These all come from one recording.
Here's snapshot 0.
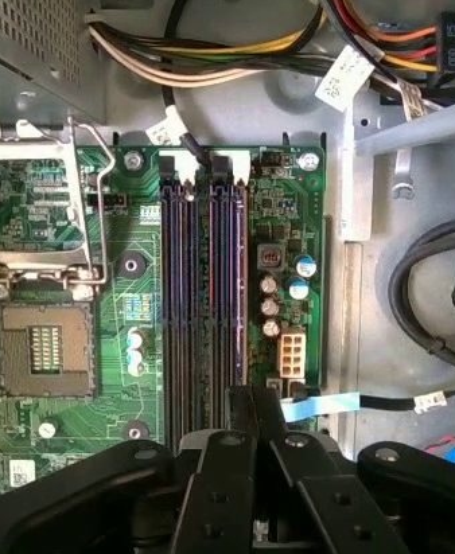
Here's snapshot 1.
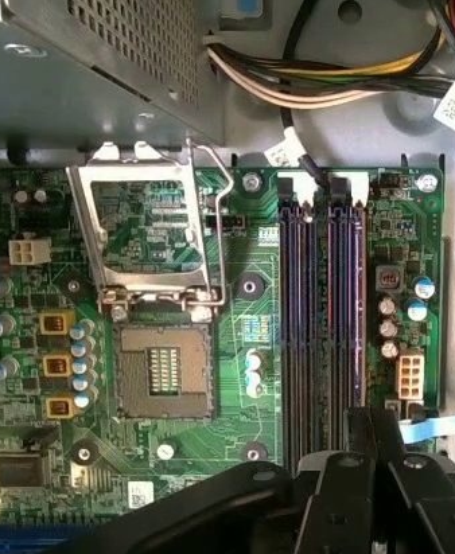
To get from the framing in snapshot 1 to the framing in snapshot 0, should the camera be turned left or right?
Right

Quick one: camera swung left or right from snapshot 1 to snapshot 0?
Right

